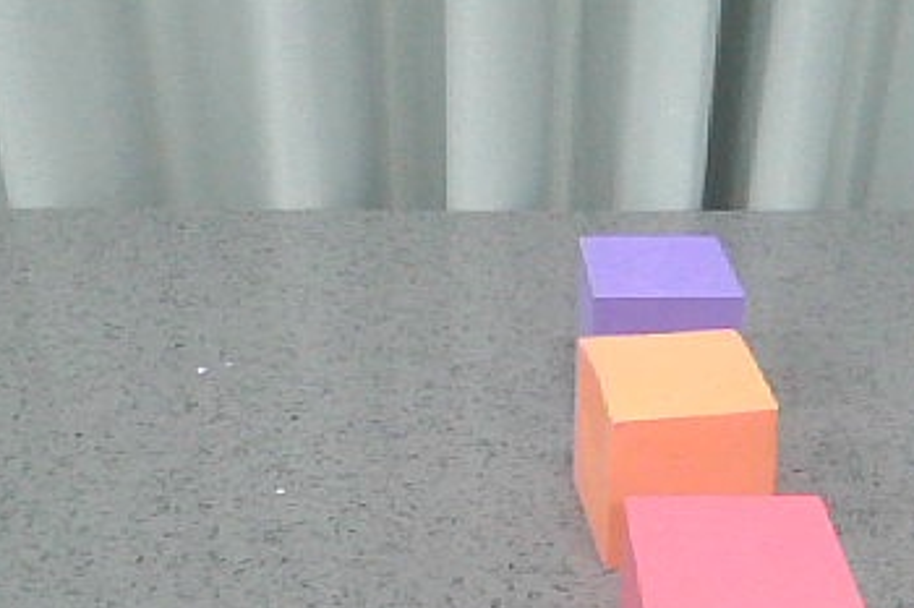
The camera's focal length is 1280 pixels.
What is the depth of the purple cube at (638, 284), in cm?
50.5
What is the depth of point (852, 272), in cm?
66.9
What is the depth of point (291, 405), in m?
0.527
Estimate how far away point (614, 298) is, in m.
0.497
